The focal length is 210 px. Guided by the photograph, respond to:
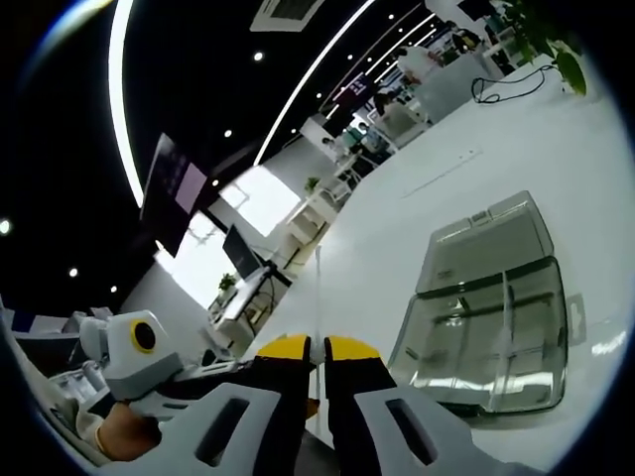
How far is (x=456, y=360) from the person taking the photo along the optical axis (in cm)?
14.5

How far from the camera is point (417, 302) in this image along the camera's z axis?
0.662 feet

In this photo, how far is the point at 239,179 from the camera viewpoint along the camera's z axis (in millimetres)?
5213

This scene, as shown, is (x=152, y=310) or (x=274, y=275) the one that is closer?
(x=274, y=275)

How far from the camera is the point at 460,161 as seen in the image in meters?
0.393

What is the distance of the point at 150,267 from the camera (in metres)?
3.653

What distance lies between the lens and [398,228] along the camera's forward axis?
0.446 metres

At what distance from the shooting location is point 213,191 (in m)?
4.878

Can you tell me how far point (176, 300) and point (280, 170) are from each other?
426.1 centimetres

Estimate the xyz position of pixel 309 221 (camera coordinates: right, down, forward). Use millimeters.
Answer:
(-220, -488, 4907)

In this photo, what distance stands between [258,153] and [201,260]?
318.4 centimetres

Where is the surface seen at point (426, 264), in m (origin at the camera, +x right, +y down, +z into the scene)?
(0.137, 0.028, 0.242)

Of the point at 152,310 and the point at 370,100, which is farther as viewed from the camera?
the point at 152,310

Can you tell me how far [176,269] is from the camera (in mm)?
3933

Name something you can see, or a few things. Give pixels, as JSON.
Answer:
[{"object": "open clear plastic box", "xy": [486, 308]}, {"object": "clear divider", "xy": [318, 288]}]

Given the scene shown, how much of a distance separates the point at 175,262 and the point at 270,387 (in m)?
5.089

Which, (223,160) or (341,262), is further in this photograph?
(223,160)

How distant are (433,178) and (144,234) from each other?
15.861 ft
